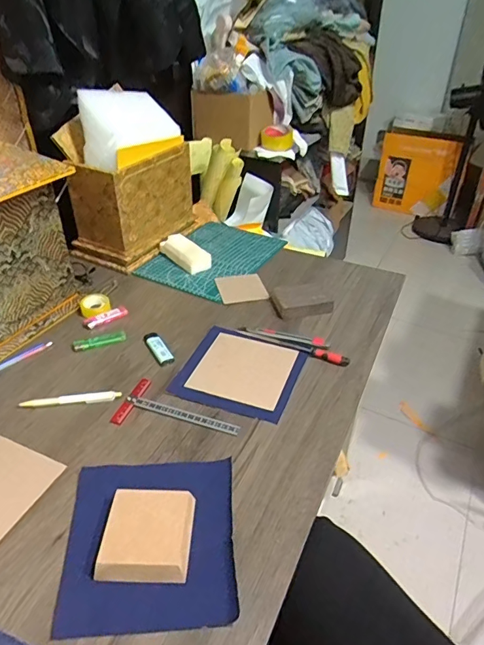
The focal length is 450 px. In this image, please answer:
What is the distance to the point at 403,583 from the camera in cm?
119.2

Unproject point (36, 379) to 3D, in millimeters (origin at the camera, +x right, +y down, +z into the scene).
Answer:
(-310, 85, 686)

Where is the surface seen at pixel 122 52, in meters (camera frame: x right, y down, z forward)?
(-0.261, -0.590, 0.993)

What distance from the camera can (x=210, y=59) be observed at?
1270 millimetres

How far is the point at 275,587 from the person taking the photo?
45.1 centimetres

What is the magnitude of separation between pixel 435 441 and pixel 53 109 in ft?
4.772

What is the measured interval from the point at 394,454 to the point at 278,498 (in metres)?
1.153

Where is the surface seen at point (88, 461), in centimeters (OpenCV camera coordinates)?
(-19.2, 17.4, 57.0)

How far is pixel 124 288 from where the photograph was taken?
0.880m

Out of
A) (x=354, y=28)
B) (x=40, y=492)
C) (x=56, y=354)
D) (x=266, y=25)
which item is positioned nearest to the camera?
(x=40, y=492)

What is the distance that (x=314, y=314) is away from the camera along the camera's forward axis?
818 mm

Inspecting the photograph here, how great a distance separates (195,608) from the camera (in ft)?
1.428

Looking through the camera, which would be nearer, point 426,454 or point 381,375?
point 426,454

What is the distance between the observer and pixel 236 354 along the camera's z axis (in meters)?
0.734

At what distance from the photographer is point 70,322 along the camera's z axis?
2.609 feet

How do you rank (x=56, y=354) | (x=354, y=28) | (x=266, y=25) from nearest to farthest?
(x=56, y=354) < (x=266, y=25) < (x=354, y=28)

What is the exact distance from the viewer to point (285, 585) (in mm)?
455

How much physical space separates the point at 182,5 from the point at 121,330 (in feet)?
2.493

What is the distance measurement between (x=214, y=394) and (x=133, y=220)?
437 millimetres

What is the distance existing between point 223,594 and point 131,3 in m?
1.063

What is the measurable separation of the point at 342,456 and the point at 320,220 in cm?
108.8

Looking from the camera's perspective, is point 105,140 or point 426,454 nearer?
point 105,140
